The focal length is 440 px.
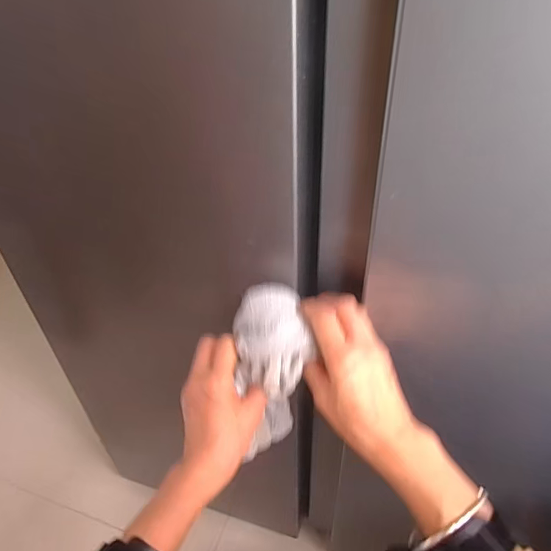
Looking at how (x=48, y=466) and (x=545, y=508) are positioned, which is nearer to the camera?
(x=545, y=508)

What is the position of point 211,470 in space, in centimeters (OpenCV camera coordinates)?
(-5.4, 16.6, 36.5)

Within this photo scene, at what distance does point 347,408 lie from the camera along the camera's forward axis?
34.6cm

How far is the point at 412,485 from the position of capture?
320 millimetres

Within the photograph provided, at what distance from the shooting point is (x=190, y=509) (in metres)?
0.348

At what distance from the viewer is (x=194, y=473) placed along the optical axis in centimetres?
36.1

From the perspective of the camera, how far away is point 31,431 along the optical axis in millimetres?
1010

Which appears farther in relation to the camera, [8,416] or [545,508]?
[8,416]

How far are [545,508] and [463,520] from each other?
2.308 ft

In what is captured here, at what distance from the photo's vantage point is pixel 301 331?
0.392 metres

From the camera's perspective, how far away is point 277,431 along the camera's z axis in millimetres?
455

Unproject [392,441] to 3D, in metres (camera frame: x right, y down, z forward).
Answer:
(0.090, 0.129, 0.335)

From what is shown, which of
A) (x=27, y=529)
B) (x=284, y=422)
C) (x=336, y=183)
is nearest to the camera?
(x=336, y=183)

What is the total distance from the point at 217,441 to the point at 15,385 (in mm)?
940

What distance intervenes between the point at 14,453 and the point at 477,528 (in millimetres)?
1047

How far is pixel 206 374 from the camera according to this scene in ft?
1.299

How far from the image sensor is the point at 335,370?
35.0cm

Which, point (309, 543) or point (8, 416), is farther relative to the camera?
point (8, 416)

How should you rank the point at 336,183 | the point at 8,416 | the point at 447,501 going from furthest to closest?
the point at 8,416, the point at 336,183, the point at 447,501

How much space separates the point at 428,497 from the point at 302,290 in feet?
0.702

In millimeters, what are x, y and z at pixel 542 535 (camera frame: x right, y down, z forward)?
(510, 497, 823)

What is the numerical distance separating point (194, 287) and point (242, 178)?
209 millimetres

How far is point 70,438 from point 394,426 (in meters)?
0.917
